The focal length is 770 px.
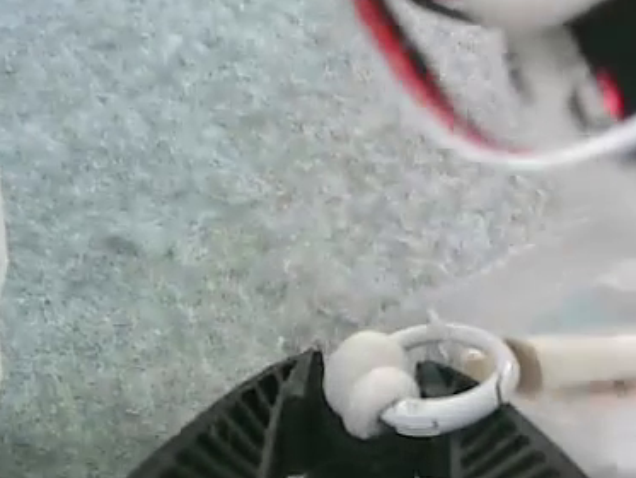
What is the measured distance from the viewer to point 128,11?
32.8cm

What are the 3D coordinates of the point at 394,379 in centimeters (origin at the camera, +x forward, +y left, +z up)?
(11.3, -1.1, -2.1)

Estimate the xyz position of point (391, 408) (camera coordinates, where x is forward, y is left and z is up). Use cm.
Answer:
(11.1, -1.1, -2.4)

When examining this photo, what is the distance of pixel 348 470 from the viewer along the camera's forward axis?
11.7 cm

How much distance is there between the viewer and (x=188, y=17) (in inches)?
13.08

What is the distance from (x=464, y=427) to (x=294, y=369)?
1.20 inches

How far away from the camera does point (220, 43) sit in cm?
32.8

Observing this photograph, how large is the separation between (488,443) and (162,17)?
0.888 ft

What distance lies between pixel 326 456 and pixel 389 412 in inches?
0.56

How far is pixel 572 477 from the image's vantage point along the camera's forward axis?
0.093m

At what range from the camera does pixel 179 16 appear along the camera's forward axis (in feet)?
1.089

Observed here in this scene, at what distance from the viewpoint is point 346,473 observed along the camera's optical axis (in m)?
0.118

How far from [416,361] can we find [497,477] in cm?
3.5

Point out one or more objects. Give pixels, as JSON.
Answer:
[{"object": "beige pen", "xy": [621, 357]}]

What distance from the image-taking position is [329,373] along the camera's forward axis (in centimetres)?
12.1
